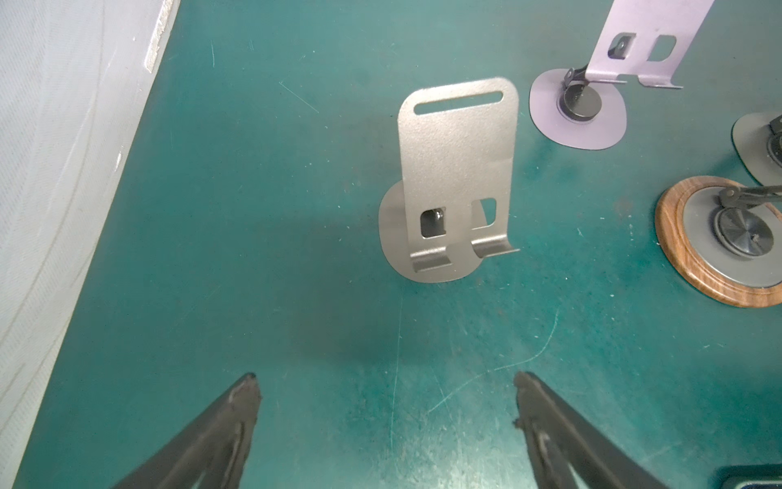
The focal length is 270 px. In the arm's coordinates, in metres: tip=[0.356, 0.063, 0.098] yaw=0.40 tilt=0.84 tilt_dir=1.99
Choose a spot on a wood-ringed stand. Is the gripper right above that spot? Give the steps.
Wood-ringed stand: at (677, 254)
Where the gripper would land: (387, 375)
Gap right in the picture ≈ 0.207 m
Gap up in the picture ≈ 0.072 m
Picture right, in the arm's axes = (cos(yaw), sin(yaw)) = (cos(0.40), sin(0.40)) = (0.921, 0.389)
Picture up, in the arm's axes = (-sin(yaw), cos(yaw)) = (-0.389, 0.921)
Move = gap right × picture right + gap up × picture up = 0.207 × (0.921, 0.389) + 0.072 × (-0.389, 0.921) = (0.163, 0.147) m
New position = tip + move = (0.356, 0.063) + (0.163, 0.147) = (0.519, 0.210) m
Length of the move = √(0.163² + 0.147²) = 0.219 m
Lined up (within 0.02 m)? 0.219 ≥ 0.02, so no
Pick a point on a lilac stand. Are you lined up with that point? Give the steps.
Lilac stand: at (642, 46)
Where the gripper would land: (387, 375)
Gap right in the picture ≈ 0.168 m
Gap up in the picture ≈ 0.183 m
Picture right, in the arm's axes = (cos(yaw), sin(yaw)) = (cos(0.40), sin(0.40)) = (0.921, 0.389)
Picture up, in the arm's axes = (-sin(yaw), cos(yaw)) = (-0.389, 0.921)
Move = gap right × picture right + gap up × picture up = 0.168 × (0.921, 0.389) + 0.183 × (-0.389, 0.921) = (0.084, 0.234) m
New position = tip + move = (0.356, 0.063) + (0.084, 0.234) = (0.440, 0.297) m
Length of the move = √(0.084² + 0.234²) = 0.249 m
Lined up (within 0.02 m)? 0.249 ≥ 0.02, so no
